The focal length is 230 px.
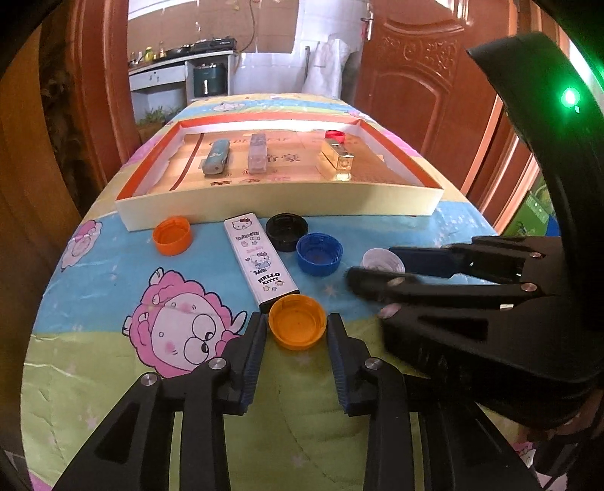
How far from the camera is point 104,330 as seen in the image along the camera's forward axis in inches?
4.14

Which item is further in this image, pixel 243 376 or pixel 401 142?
pixel 401 142

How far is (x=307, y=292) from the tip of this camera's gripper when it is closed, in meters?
0.02

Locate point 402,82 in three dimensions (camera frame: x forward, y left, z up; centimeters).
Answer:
(64.8, -40.7, 68.4)

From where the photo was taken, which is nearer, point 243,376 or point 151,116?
point 243,376

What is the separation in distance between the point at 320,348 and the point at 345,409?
2.10 inches

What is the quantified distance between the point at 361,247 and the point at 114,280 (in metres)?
0.19

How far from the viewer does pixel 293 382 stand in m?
0.11

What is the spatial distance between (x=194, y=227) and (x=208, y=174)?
8.1 cm

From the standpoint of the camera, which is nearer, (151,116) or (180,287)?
(180,287)

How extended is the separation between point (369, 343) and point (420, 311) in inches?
2.41

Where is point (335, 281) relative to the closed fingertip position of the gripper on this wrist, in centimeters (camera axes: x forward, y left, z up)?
(1.9, -2.4, 2.0)

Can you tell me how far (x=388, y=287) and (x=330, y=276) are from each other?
58 millimetres

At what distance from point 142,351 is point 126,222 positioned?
0.366 feet

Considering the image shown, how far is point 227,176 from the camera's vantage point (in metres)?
0.21

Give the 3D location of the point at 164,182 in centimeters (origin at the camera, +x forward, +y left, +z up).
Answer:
(20.9, 14.3, 8.1)

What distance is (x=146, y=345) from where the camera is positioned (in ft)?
0.35

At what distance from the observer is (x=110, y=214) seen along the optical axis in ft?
0.58

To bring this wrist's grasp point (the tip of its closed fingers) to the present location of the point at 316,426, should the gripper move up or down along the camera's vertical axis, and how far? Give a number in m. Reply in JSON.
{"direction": "down", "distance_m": 0.046}

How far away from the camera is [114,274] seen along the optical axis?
13.4 centimetres

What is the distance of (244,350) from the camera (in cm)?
8.7

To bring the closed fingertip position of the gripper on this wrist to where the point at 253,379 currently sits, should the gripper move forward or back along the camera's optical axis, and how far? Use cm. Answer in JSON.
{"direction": "back", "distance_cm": 5.2}

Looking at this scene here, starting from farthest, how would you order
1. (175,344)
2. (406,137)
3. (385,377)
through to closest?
(406,137), (175,344), (385,377)

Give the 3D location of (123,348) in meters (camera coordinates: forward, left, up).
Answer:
(0.102, 0.104, -0.054)

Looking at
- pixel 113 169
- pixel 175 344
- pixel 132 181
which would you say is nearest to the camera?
pixel 175 344

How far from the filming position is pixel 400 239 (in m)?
0.18

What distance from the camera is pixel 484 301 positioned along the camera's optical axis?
0.204 feet
